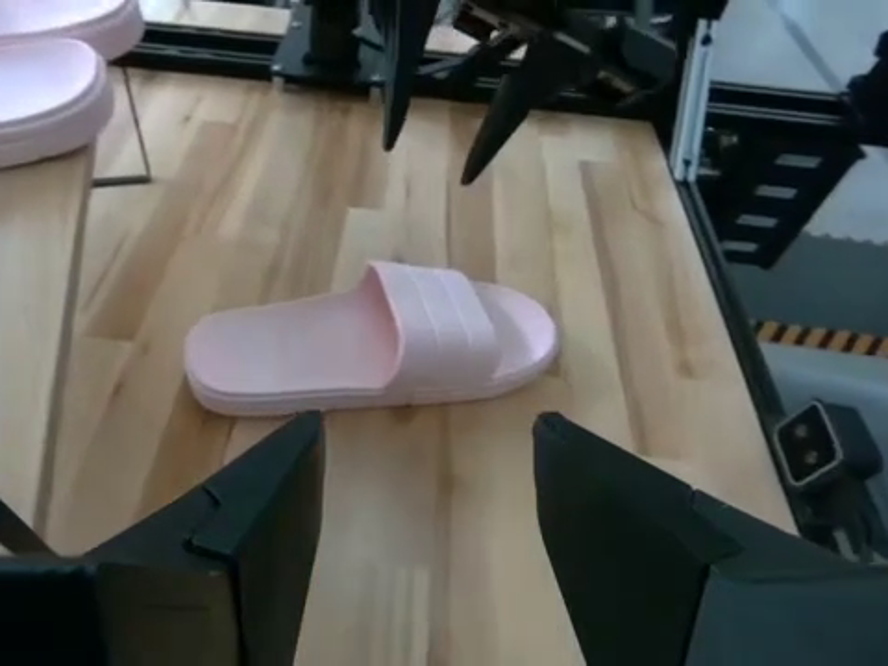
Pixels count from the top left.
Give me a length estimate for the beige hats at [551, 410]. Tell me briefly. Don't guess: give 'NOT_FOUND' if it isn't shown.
NOT_FOUND
